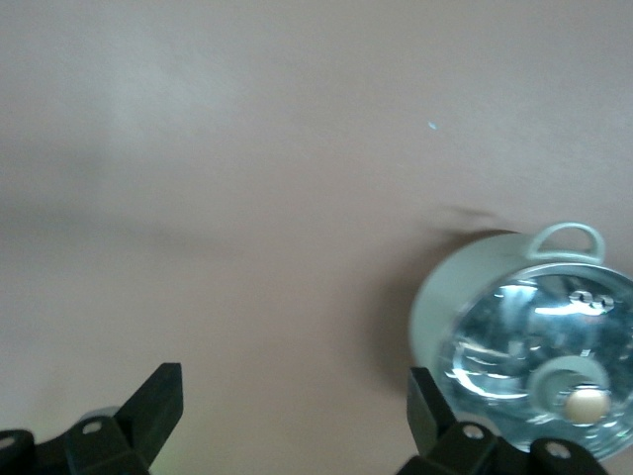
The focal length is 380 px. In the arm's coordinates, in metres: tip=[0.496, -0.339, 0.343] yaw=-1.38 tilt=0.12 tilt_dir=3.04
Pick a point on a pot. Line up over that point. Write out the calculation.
Pot: pixel (464, 297)
Going straight down, the gripper lands at: (321, 235)
Gap right in the picture: about 0.149 m
Gap up in the picture: about -0.042 m
Picture right, in the arm's axes = (cos(yaw), sin(yaw)) = (cos(-1.38), sin(-1.38)) = (0.190, -0.982)
Picture up, in the arm's axes = (-sin(yaw), cos(yaw)) = (0.982, 0.190)
Move = gap right * picture right + gap up * picture up = 0.149 * (0.190, -0.982) + (-0.042) * (0.982, 0.190) = (-0.013, -0.154) m
Target = tip + move = (0.496, -0.339) + (-0.013, -0.154) = (0.483, -0.493) m
Distance to move = sqrt((-0.013)^2 + (-0.154)^2) = 0.155 m
Lined up before the move (within 0.02 m)? 0.155 >= 0.02, so no
